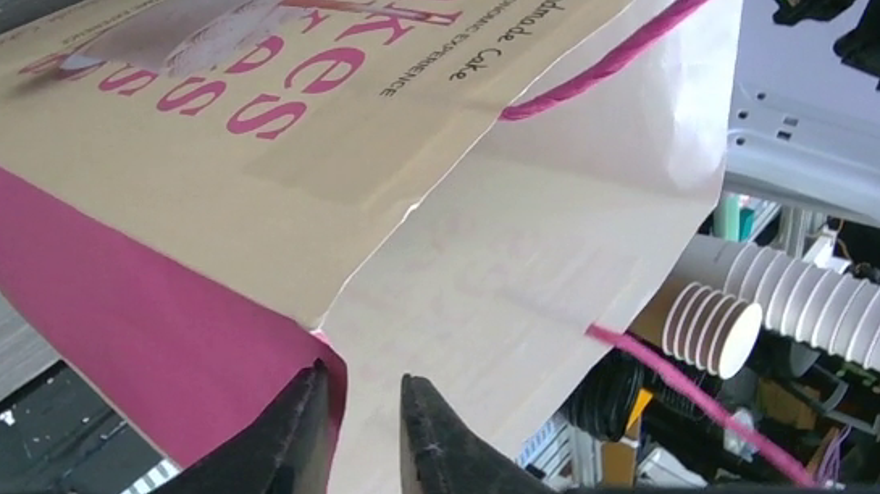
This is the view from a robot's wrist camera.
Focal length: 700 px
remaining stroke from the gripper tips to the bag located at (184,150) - 6 cm.
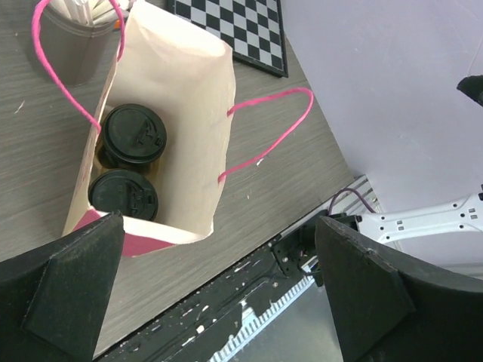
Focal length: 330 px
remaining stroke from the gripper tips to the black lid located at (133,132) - 26 cm.
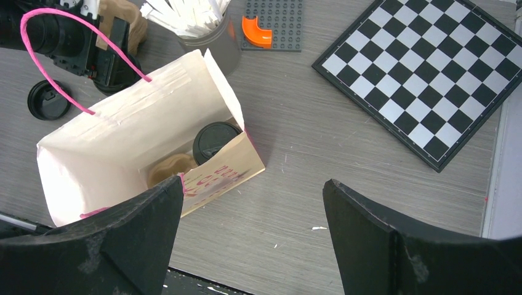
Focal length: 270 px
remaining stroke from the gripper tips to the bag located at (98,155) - 15 cm.
